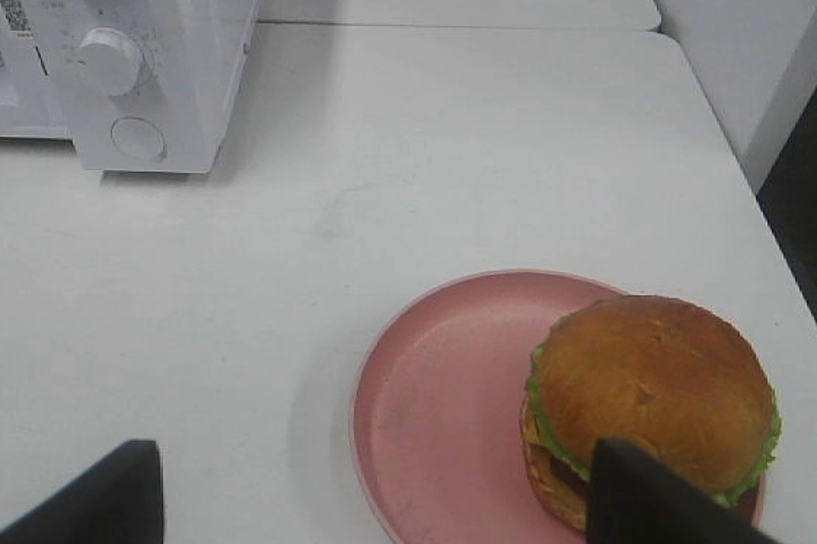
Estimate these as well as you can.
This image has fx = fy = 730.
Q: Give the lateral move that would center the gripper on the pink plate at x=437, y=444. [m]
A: 0.036 meters to the right
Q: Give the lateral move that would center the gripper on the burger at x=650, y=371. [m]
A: 0.112 meters to the right
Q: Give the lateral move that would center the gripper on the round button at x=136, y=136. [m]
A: 0.155 meters to the left
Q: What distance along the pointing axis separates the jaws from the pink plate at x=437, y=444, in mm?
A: 228 millimeters
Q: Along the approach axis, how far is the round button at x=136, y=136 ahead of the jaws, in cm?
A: 40.3 centimeters
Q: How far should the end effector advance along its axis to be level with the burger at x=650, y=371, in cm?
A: 15.8 centimeters
